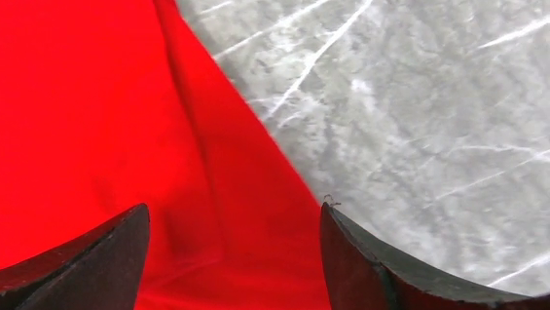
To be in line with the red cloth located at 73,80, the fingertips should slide 0.063 metres to the left.
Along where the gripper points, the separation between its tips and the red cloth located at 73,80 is 0.040 metres.
